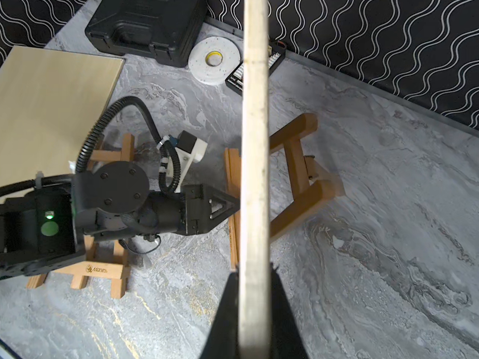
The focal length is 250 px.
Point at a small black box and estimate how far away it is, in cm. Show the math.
Pixel: (148, 16)
Edges: (97, 8), (200, 29)
Size in the image = √((200 − 97)² + (29 − 8)²) = 105 px
True size ≈ 23.3 cm
Distance = focal length × true size / size in the image = 250 × 23.3 / 105 = 55.5 cm
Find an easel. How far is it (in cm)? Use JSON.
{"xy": [114, 271], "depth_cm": 39.6}
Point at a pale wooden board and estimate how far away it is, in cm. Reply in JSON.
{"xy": [40, 108], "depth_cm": 55.3}
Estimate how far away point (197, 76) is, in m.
0.569
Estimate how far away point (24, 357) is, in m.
0.398
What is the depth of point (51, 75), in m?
0.582
